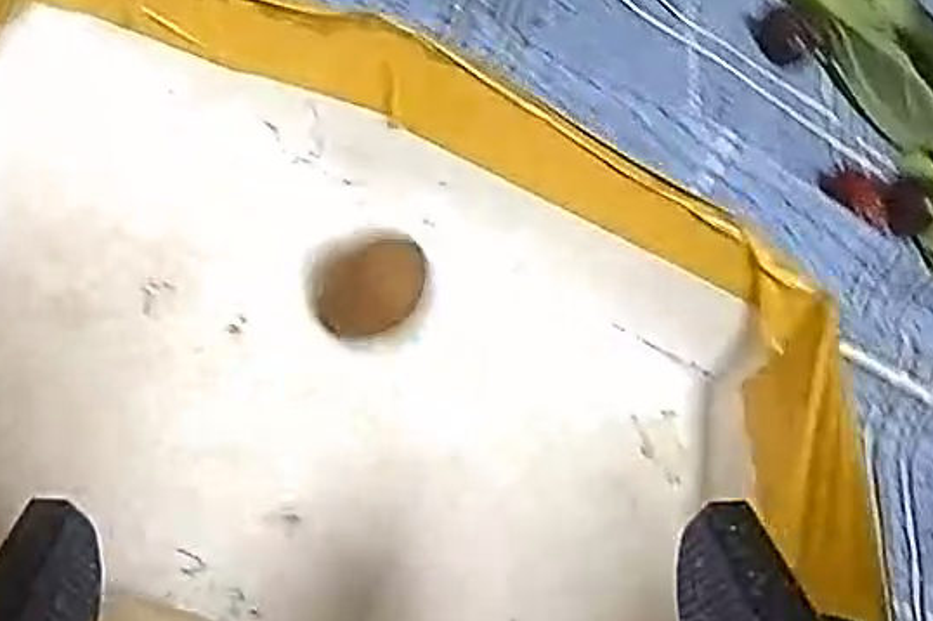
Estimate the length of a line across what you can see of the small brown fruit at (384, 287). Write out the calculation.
True size ≈ 2.3 cm
Endpoints: (311, 287), (425, 287)
Apparent size = 425 - 311 = 114 px
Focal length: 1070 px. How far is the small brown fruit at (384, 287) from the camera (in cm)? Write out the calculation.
Depth = focal length · true size / apparent size = 1070 · 2.3 / 114 = 21.6 cm
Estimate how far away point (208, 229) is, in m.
0.210
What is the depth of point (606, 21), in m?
0.338
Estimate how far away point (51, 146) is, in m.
0.202
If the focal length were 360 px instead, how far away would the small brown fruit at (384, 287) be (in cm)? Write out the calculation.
Depth = focal length · true size / apparent size = 360 · 2.3 / 114 = 7.3 cm
